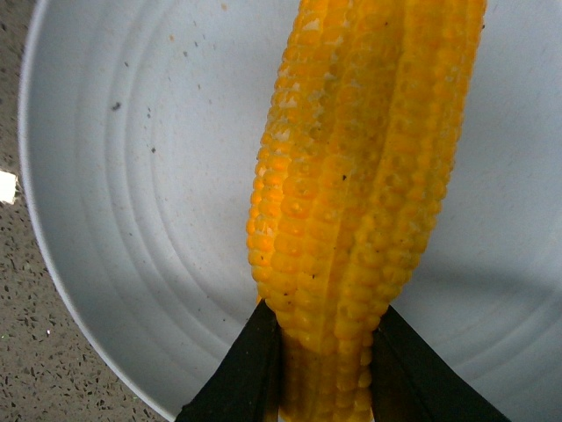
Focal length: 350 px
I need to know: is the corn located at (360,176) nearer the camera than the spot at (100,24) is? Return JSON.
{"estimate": true}
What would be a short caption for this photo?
Gripper at a yellow corn cob
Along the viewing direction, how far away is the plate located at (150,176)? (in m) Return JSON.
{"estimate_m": 0.13}
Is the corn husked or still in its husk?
Husked, kernels showing
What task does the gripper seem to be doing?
It seems to be picking up an ear of corn from a plate or putting it down there.
